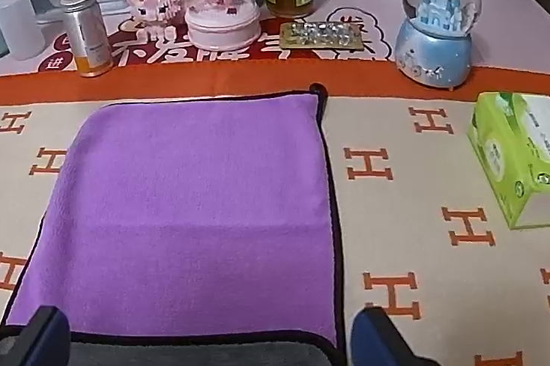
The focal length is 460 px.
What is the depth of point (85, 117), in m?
0.55
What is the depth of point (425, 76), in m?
0.50
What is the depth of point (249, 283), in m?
0.37
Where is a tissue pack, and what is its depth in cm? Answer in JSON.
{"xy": [535, 190], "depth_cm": 32.8}
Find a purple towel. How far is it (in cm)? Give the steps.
Pixel: (189, 248)
Endpoints: (28, 263), (338, 236)
Span in the image = √((338 - 28)² + (263 - 236)²) = 311 px
True span ≈ 28.4 cm
Distance from the camera = focal length · true span / span in the image = 460 · 28.4 / 311 = 42.0 cm
